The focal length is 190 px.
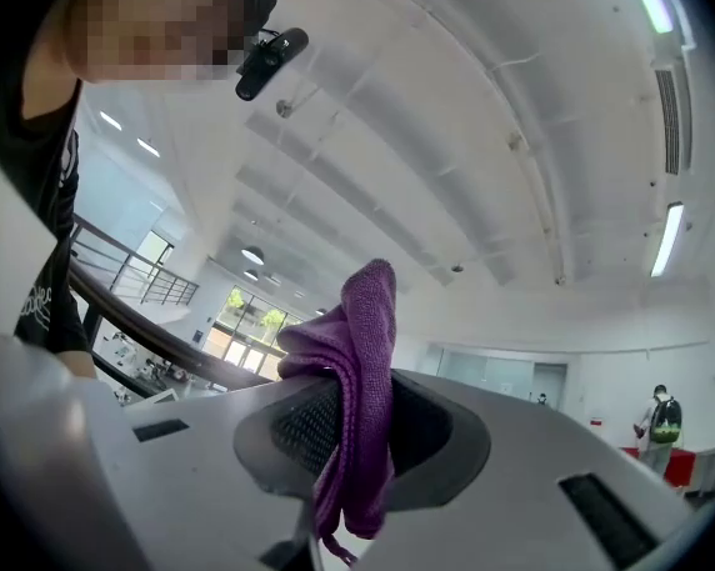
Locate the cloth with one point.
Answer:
(354, 387)

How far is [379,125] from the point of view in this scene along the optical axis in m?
1.94

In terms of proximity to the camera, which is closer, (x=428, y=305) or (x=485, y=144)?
(x=485, y=144)

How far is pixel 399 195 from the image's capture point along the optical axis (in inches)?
121.26

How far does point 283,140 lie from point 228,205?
3201 mm

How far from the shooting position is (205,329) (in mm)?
6554

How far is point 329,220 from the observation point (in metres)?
4.51

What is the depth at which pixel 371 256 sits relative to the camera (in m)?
5.34

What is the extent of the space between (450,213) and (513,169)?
1115 millimetres

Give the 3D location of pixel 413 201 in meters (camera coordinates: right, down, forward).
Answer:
(0.983, -1.490, 3.069)

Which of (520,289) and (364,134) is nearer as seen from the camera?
(364,134)

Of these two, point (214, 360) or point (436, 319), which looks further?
point (436, 319)

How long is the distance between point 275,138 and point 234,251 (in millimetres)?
5430

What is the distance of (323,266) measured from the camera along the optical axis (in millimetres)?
6384

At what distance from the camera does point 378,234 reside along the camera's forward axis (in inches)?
170.14

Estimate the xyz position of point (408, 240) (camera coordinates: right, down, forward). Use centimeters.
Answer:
(114.7, -102.2, 409.1)

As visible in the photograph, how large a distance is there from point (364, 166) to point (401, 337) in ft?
15.75

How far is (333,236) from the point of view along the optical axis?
4.88 meters
